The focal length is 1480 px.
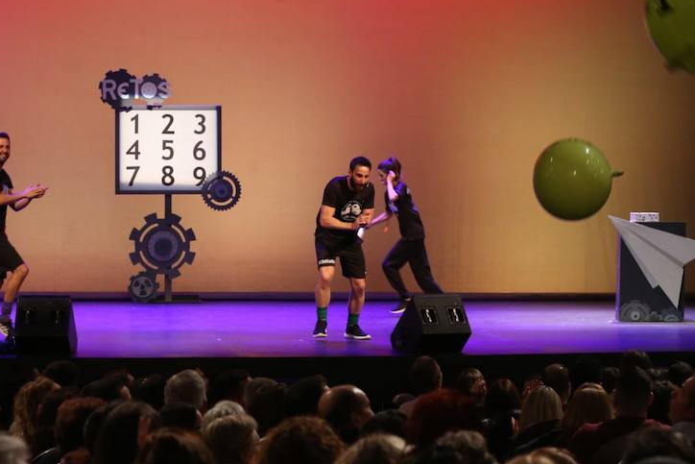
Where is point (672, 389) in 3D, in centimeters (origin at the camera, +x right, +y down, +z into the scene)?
(143, 69, 652)

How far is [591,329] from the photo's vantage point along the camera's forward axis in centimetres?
1113

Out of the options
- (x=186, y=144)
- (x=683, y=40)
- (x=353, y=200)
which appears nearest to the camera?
(x=683, y=40)

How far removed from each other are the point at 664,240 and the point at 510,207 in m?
2.44

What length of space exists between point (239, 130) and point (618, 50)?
3663mm

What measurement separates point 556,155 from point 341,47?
266 inches

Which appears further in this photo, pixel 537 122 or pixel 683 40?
pixel 537 122

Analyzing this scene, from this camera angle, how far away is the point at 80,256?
13686 mm

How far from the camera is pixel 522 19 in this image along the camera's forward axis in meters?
13.9

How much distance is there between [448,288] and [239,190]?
2.23 meters

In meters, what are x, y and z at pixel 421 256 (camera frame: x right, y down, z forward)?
(0.60, 0.19, 11.88)

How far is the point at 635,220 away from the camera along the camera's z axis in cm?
1176

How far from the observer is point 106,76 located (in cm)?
1276

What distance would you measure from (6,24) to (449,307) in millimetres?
6126

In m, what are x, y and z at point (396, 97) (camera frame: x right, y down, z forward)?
(0.46, -1.25, 13.81)

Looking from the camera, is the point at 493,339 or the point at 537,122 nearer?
the point at 493,339

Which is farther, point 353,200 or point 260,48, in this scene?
point 260,48

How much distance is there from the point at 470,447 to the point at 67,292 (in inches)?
401

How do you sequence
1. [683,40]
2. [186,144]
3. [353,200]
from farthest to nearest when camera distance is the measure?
[186,144] → [353,200] → [683,40]

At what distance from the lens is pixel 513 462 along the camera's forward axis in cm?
292

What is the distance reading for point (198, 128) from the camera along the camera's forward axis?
41.5 feet

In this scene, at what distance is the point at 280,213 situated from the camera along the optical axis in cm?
1374

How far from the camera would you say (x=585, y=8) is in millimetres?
13952
